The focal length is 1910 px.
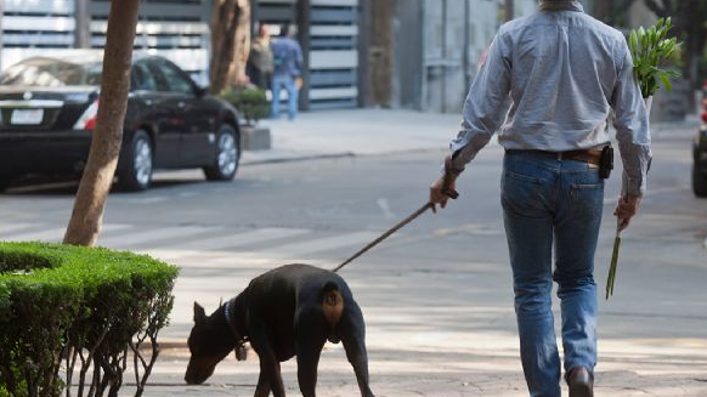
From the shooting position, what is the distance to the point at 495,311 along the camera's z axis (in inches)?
460

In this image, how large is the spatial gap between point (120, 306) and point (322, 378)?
241 cm

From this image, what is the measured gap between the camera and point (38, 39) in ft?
104

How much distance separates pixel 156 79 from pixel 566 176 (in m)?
14.8

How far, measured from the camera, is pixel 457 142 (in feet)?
22.8

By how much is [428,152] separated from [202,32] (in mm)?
8827

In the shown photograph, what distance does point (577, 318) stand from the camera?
279 inches

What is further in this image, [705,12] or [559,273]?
[705,12]

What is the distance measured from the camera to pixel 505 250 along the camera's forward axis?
15354 mm

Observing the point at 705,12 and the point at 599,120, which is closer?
the point at 599,120

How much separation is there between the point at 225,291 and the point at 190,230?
427 centimetres

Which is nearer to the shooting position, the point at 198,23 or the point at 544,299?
the point at 544,299

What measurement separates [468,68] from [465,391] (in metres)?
37.0

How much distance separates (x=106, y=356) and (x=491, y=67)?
1.74 meters

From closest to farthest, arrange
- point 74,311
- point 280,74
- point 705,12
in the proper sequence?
1. point 74,311
2. point 280,74
3. point 705,12

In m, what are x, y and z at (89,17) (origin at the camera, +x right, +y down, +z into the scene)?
(-4.49, -3.08, 32.46)

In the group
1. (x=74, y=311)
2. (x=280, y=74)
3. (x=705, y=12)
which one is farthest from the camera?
(x=705, y=12)

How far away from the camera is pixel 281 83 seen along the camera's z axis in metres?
35.1

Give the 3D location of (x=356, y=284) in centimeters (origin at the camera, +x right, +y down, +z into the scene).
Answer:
(2, 58, 1285)

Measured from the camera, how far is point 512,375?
28.0ft

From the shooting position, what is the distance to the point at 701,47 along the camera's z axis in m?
48.7

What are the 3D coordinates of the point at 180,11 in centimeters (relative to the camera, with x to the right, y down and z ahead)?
(-325, -351, 3588)

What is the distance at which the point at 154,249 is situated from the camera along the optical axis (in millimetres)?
14953
